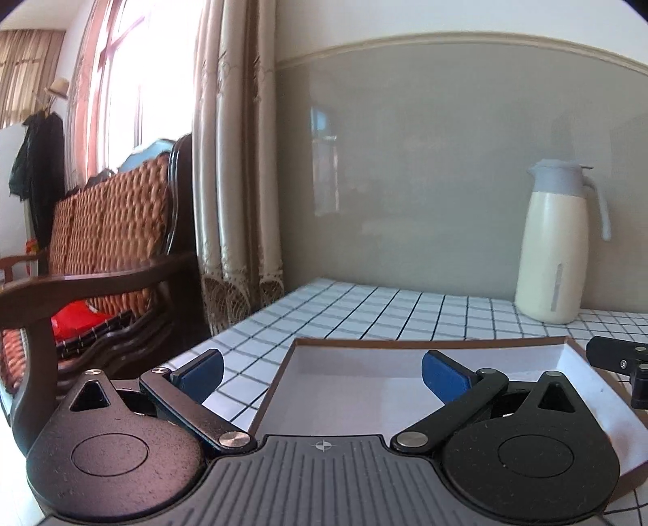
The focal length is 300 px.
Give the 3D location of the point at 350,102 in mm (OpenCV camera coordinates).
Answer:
(59, -397, 593)

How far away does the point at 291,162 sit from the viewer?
69.4 centimetres

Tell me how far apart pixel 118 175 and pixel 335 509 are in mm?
1213

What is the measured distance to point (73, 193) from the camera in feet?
4.137

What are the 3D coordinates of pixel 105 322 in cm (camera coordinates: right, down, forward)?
(-58.3, 11.4, 64.8)

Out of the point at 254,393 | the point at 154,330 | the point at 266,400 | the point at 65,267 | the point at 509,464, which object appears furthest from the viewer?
the point at 65,267

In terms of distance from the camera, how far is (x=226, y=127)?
1.890 ft

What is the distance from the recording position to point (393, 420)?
0.251m

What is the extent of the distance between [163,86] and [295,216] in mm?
978

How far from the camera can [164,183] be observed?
713mm

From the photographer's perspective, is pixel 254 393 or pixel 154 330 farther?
pixel 154 330

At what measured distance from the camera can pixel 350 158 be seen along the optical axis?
628mm

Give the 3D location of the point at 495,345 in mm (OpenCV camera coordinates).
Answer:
(191, 73, 293)

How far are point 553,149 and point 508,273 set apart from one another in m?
0.276

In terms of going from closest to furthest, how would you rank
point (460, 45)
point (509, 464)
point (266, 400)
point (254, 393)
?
1. point (509, 464)
2. point (266, 400)
3. point (254, 393)
4. point (460, 45)

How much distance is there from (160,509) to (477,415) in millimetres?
80

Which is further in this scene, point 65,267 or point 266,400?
point 65,267

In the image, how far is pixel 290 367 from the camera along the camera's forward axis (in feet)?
0.966

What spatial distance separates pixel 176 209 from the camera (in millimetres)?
706

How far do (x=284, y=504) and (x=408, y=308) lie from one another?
50.3 cm

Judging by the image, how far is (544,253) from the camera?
0.398 m

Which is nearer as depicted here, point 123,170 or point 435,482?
point 435,482

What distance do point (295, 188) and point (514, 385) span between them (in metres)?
0.685
